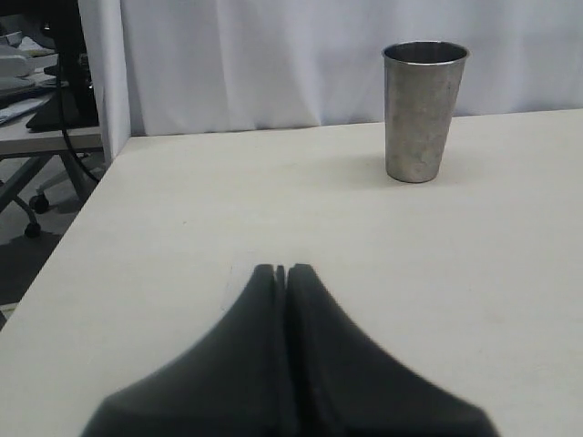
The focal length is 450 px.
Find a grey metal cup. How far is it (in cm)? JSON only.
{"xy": [424, 70], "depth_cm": 44.3}
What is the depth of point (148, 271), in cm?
42.7
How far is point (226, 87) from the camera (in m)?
0.663
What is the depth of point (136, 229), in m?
0.488
